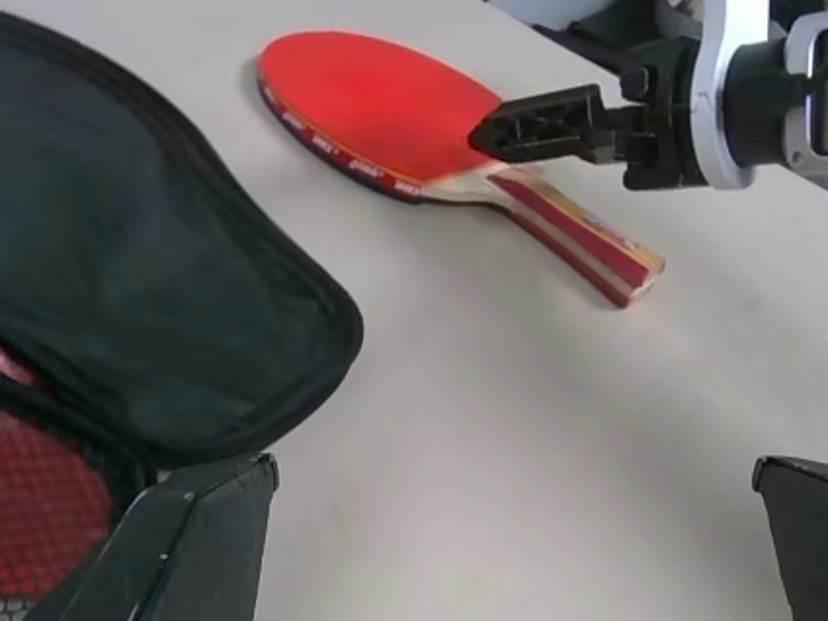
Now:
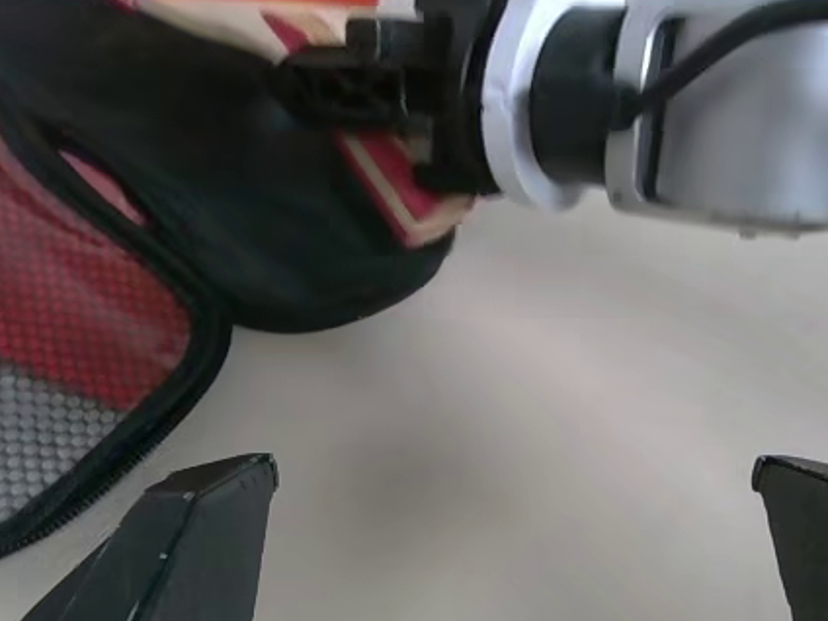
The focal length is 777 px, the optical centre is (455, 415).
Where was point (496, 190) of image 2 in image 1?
moved
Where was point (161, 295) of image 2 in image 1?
[69, 461]
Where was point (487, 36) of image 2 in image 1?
moved
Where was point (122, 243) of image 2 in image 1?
[10, 408]
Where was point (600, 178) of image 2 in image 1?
moved
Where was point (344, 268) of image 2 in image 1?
[260, 387]
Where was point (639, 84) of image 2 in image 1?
moved
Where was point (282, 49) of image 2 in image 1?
moved
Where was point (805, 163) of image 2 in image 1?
moved
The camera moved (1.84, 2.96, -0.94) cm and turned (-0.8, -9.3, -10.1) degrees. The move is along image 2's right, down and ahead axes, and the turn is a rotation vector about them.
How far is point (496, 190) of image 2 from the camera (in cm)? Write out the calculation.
In image 1: it moved, so can't triangulate
Depth by eye: about 22.6 cm
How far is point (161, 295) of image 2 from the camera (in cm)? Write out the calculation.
In image 1: (69, 461)
Lens distortion: small
Corrected for the turn = (69, 461) rotated by (0.8, 9.3, 10.1) degrees = (214, 394)
Parallax in y = 394 - 295 = 99 px
Pixels from centre = 394 - 415 = -21 px
Depth = (focal length * move down - pixels from centre * move ahead) / parallax = (777 * 2.96 - (-21) * (-0.94)) / 99 = (2299.92 - 19.74) / 99 = 2280.18 / 99 = 23.0 cm
